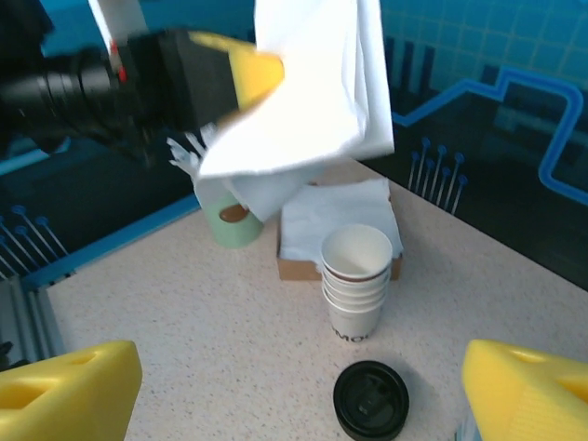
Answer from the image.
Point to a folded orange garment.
I can't see the folded orange garment here.
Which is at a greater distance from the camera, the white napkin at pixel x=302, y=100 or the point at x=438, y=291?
the point at x=438, y=291
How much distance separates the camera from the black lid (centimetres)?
44.6 cm
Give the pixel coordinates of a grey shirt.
This photo doesn't show any grey shirt.
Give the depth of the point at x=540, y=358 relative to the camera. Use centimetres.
7.7 cm
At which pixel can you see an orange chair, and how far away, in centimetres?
I can't find the orange chair in this picture.
